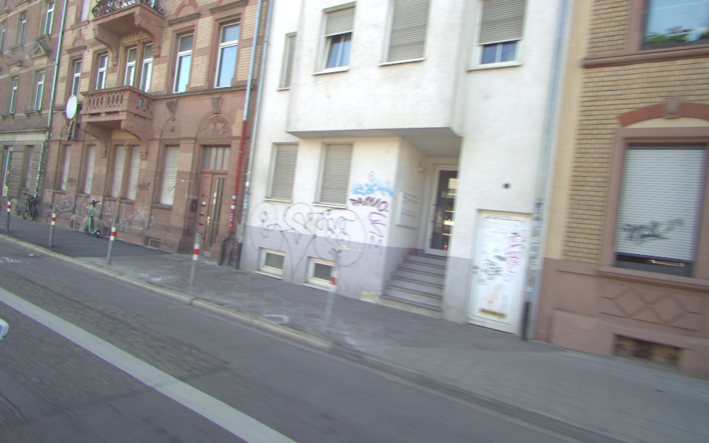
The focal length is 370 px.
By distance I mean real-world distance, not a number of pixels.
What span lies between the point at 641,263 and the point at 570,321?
152cm

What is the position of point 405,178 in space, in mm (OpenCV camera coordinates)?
(1121, -916, 8190)

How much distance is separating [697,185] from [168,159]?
44.0 feet

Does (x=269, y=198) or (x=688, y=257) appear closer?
(x=688, y=257)

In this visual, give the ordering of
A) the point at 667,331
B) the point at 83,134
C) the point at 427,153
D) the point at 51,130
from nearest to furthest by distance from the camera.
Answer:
1. the point at 667,331
2. the point at 427,153
3. the point at 83,134
4. the point at 51,130

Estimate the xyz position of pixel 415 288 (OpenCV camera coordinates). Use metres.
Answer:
(1.29, 1.37, 7.86)

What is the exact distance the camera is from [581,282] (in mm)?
5977

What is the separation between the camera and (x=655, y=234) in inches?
224

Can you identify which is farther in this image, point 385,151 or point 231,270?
point 231,270

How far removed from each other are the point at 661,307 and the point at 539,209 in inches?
85.1

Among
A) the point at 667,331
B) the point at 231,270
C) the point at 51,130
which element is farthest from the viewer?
the point at 51,130

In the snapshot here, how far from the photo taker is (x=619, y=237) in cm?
594

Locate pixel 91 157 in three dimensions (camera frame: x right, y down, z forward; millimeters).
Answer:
(-10723, -2504, 15178)

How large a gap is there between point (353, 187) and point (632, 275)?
5.27 m

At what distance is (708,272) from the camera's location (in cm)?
519

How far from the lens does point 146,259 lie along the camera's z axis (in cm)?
989

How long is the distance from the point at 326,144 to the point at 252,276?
12.1ft

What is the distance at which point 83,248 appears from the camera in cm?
1036

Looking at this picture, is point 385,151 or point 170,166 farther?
point 170,166

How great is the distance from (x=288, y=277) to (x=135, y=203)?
7270mm

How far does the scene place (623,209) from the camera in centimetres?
590

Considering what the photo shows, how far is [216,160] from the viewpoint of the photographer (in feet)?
37.0

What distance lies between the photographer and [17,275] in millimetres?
6729
